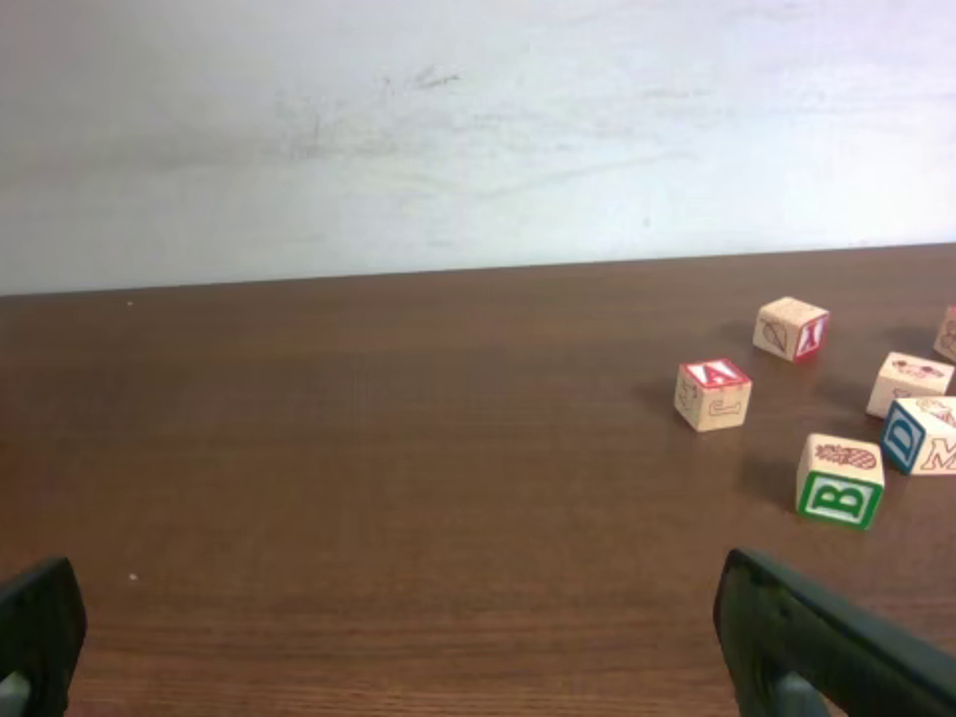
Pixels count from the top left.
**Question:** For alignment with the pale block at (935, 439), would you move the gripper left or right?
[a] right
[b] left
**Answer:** a

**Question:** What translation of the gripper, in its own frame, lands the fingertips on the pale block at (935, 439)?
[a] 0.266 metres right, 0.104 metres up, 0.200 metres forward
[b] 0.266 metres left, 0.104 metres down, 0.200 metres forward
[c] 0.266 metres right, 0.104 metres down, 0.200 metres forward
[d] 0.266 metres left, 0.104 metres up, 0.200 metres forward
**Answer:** c

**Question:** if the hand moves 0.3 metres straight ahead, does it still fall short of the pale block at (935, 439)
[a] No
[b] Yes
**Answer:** a

